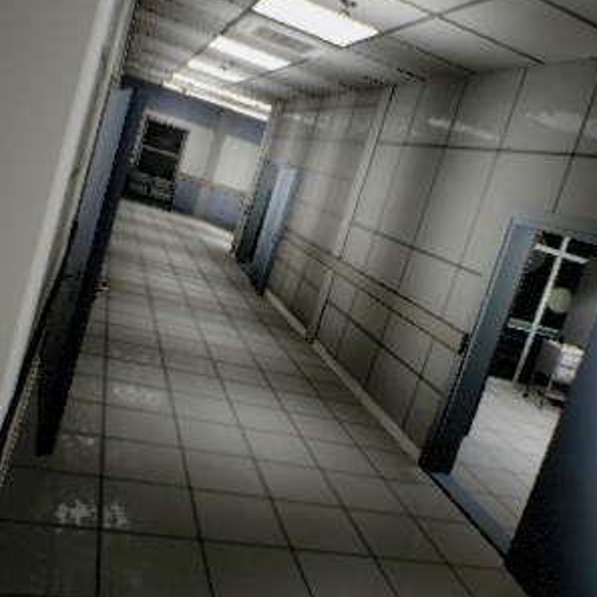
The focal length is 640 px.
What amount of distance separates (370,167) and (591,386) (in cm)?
460

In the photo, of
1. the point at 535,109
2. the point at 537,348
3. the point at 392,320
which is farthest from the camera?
the point at 537,348

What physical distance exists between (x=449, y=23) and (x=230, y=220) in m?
15.4

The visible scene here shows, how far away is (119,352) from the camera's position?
224 inches

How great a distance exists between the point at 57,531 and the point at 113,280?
18.1 feet

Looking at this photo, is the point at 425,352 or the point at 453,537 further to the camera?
the point at 425,352

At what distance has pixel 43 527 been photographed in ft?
10.1

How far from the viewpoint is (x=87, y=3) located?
124 cm

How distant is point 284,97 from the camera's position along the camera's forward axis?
38.5ft

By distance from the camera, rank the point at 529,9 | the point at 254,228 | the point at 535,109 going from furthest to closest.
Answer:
1. the point at 254,228
2. the point at 535,109
3. the point at 529,9

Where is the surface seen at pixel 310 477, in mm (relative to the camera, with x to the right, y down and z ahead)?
(92, 1206, 4411)

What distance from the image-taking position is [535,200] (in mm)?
4584

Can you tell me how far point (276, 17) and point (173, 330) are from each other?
130 inches

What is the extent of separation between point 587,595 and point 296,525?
1.56m

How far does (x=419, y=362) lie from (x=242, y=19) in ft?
12.6

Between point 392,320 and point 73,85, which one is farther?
point 392,320

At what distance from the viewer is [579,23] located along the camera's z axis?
3.79 m

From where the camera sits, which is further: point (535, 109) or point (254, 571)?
point (535, 109)

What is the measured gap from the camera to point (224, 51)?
28.9ft

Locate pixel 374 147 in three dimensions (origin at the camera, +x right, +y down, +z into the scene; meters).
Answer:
(0.93, -1.81, 7.60)

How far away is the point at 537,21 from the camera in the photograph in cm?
398

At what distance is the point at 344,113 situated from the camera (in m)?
8.92

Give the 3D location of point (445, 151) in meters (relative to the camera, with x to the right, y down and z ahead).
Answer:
(1.40, -1.40, 6.00)
